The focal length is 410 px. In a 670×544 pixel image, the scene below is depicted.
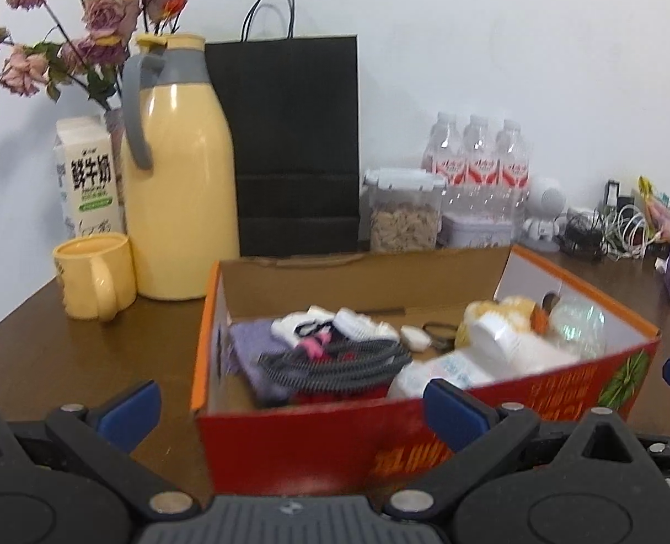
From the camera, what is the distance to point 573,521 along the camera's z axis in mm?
49

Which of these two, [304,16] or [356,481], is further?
[304,16]

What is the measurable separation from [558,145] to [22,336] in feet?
3.030

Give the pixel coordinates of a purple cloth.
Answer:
(249, 349)

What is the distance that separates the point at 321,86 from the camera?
20.95 inches

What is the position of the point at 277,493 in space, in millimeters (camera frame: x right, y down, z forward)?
(-30, 122, 203)

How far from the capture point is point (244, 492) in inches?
7.78

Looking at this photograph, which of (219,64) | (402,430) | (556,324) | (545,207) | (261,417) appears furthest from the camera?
(545,207)

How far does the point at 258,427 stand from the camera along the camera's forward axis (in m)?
0.179

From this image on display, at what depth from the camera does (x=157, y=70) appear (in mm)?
391

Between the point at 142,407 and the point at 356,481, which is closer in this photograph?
the point at 142,407

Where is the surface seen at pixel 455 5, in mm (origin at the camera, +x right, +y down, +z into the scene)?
(226, -471, 598)

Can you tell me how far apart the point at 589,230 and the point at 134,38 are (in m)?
0.842

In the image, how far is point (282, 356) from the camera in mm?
250

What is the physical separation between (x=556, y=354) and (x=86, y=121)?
2.042ft

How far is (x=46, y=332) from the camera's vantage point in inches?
14.63

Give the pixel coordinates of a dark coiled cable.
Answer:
(340,362)

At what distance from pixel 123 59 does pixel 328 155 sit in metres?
0.315

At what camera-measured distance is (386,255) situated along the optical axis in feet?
1.367
